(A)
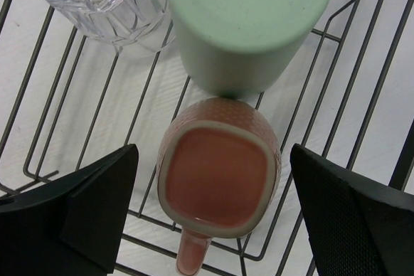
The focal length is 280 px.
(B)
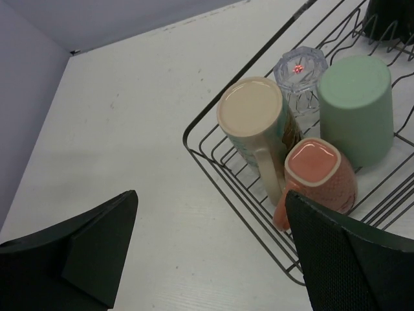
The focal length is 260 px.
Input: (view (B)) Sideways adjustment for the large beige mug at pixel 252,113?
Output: 43mm right.
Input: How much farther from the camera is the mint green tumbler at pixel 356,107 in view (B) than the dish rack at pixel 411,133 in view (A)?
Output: 88mm.
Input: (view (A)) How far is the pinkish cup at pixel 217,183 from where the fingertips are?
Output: 32mm.
